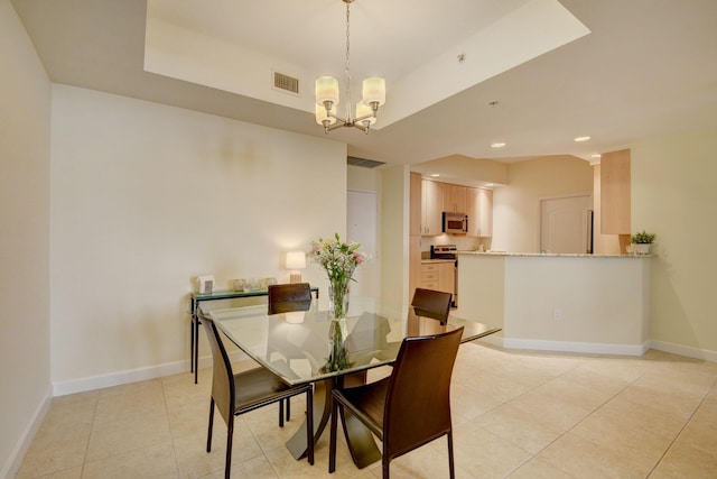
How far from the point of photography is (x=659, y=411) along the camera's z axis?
2430 mm

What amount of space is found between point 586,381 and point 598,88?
250 cm

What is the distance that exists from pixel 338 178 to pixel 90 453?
327 cm

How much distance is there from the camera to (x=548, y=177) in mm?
6289

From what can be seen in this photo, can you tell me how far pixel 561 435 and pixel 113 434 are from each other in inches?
114

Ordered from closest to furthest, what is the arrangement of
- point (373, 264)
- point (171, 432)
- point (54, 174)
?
1. point (171, 432)
2. point (54, 174)
3. point (373, 264)

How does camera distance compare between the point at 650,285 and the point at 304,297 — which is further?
the point at 650,285

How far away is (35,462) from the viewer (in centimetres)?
182

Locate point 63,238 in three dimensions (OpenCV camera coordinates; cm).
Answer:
(-237, -1, 261)

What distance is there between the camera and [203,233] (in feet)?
10.5

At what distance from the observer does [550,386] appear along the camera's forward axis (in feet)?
9.28

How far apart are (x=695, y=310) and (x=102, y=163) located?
20.0 feet

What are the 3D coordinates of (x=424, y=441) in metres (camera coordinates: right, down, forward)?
(0.30, 0.94, 1.52)

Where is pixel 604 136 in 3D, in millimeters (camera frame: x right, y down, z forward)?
(2845, -1192, 3768)

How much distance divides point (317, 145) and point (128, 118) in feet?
6.11

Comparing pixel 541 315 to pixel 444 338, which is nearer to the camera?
pixel 444 338

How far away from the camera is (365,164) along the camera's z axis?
529cm

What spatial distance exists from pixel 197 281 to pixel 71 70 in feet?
6.21

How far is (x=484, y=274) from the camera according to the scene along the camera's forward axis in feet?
13.5

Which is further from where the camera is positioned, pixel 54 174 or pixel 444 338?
pixel 54 174

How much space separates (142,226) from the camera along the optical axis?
9.55 feet

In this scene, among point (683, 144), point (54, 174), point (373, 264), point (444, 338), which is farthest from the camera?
point (373, 264)

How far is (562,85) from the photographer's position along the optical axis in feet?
8.32
